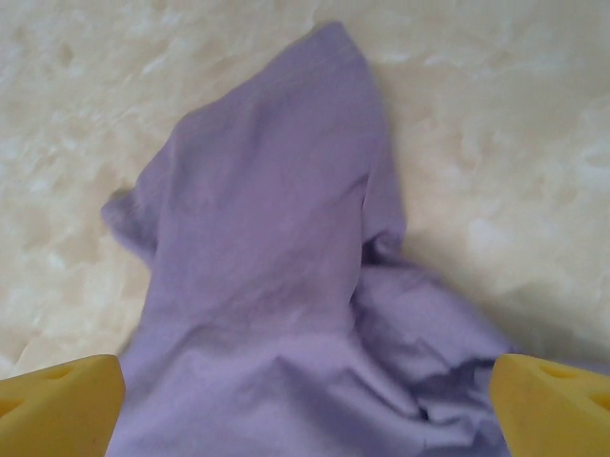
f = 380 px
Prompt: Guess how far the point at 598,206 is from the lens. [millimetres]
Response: 178

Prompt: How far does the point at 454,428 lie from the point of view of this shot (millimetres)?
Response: 189

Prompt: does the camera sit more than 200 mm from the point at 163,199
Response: yes

